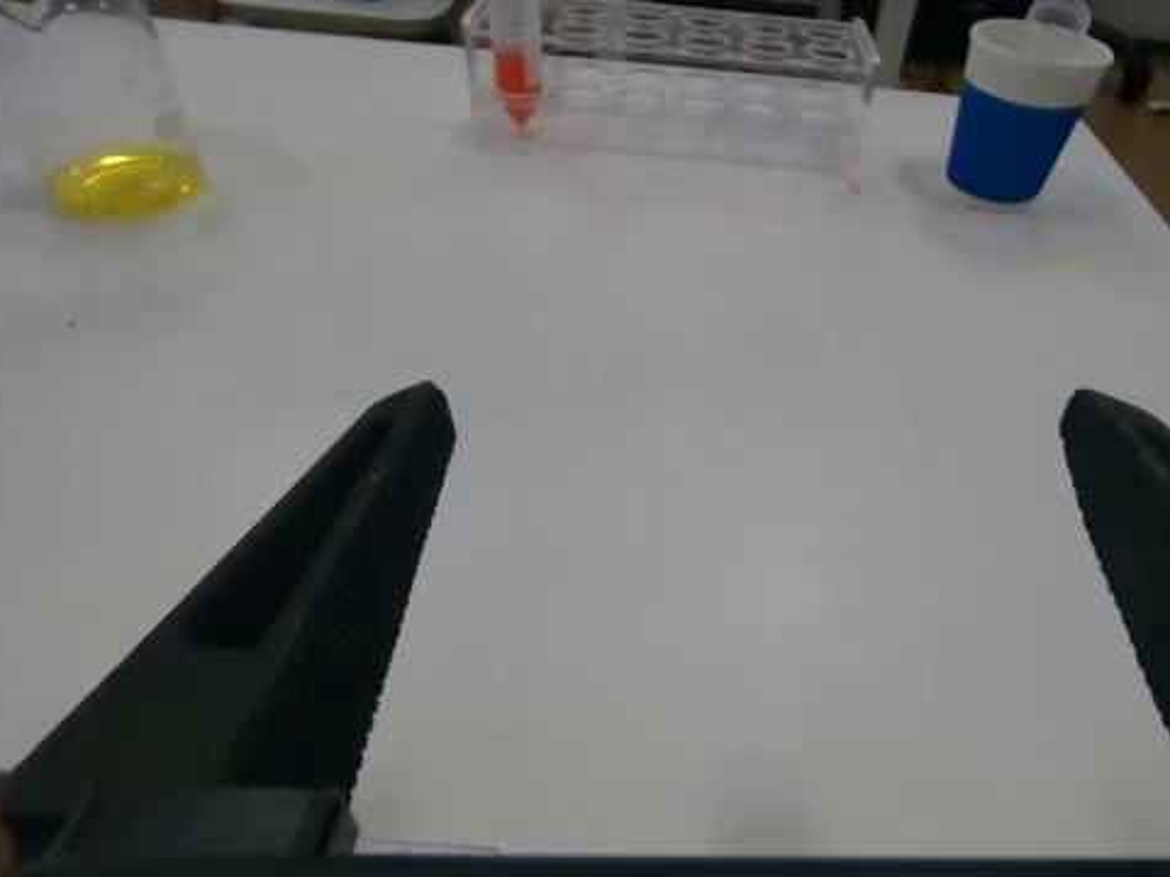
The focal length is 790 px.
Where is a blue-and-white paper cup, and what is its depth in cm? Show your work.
Position in the image: (1032, 86)
Edge pixels: (999, 204), (1039, 51)
Apparent size = √((1039 - 999)² + (204 - 51)²) = 158 px
True size ≈ 9.0 cm
Depth = focal length × true size / apparent size = 790 × 9.0 / 158 = 45.0 cm
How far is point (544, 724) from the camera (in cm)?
23.5
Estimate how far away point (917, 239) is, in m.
0.457
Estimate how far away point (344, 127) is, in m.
0.501
